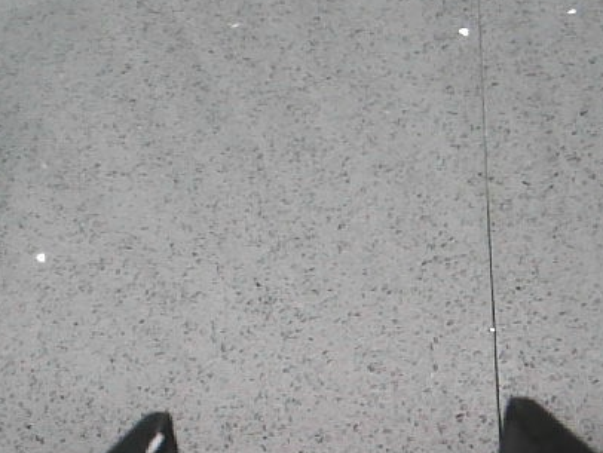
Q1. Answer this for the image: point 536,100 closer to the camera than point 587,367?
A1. no

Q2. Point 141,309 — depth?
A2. 39.5 centimetres

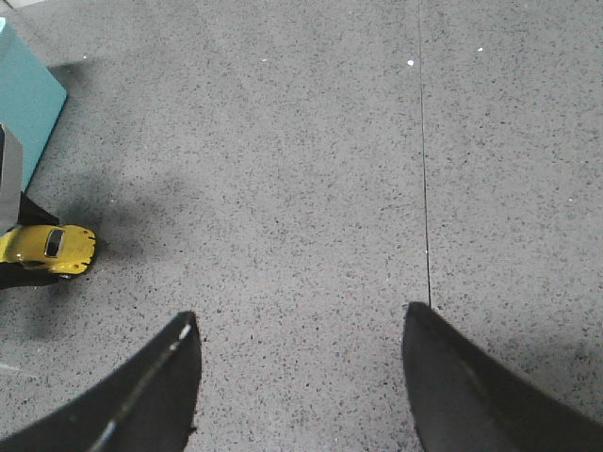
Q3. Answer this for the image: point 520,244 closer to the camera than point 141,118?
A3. yes

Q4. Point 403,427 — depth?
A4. 28.7 centimetres

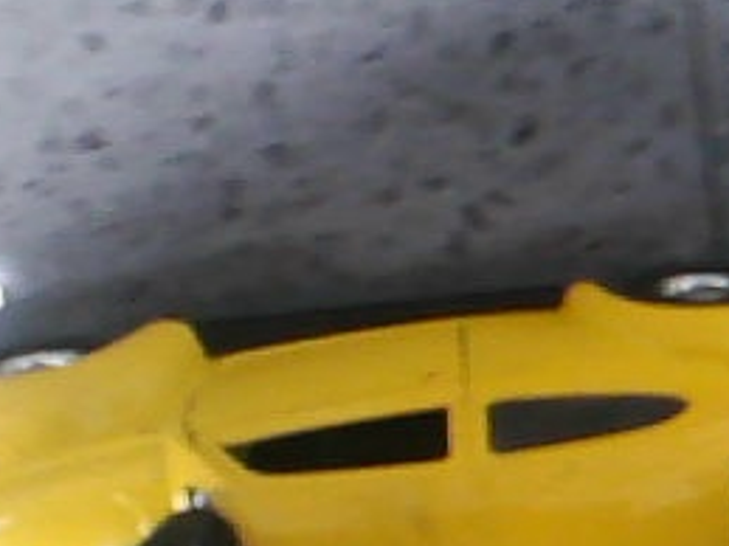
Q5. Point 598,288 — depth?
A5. 12.8 centimetres

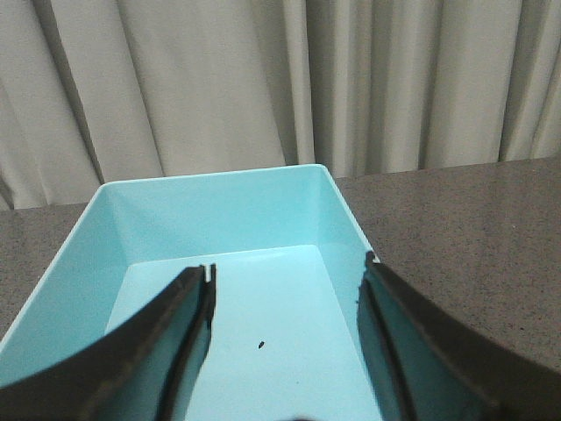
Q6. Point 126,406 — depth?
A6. 6.8 centimetres

